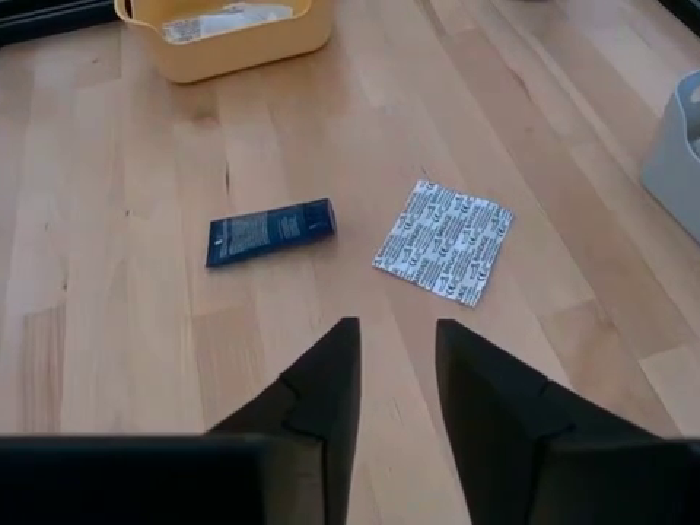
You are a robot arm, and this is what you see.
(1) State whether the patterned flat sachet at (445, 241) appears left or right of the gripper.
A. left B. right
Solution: B
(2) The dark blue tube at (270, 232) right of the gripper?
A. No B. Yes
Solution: A
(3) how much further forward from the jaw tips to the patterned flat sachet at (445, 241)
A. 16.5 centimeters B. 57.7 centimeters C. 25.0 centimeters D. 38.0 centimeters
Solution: C
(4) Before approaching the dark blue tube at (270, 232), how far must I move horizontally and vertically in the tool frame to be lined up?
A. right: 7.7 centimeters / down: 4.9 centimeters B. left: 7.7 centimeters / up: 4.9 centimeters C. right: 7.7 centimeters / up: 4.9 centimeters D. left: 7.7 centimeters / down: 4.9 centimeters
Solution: D
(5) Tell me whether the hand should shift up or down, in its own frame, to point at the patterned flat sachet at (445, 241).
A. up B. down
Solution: B
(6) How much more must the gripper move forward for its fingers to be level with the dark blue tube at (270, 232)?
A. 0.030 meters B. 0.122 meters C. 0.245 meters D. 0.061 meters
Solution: C
